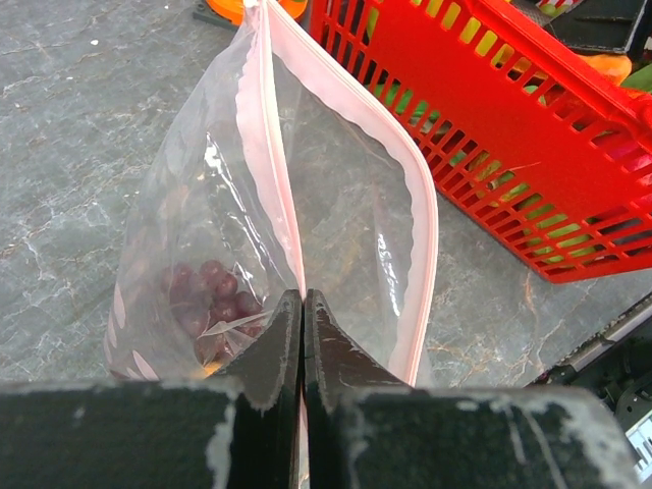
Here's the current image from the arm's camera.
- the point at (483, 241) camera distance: 51.2 cm.
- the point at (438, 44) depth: 35.7 cm.
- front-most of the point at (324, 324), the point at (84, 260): The point at (324, 324).
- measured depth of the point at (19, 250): 38.6 cm.
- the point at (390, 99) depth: 44.9 cm.
